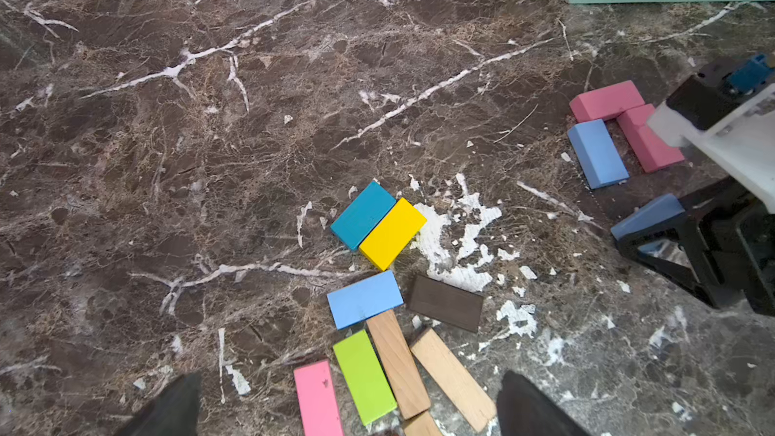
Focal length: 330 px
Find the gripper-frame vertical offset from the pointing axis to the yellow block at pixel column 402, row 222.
The TCP, moving up or down in the gripper frame to center on the yellow block at pixel column 402, row 222, needs to go 5.9 centimetres down.
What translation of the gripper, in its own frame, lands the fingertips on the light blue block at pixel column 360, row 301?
Move 1.0 centimetres right, 10.5 centimetres down and 15.1 centimetres forward.
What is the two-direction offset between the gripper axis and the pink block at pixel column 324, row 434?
Aligning the claw with the pink block at pixel column 324, row 434 in gripper coordinates takes 1.8 centimetres left and 17.1 centimetres down.
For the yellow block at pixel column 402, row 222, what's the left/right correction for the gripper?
About 4.9 centimetres right.
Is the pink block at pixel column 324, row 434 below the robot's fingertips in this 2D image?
Yes.
